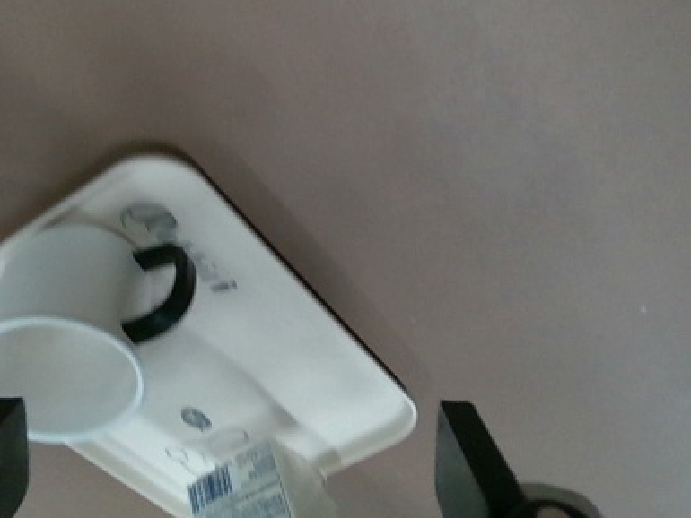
fingertip-to-cup distance: 29.7 centimeters
fingertip-to-black handle distance: 20.2 centimeters
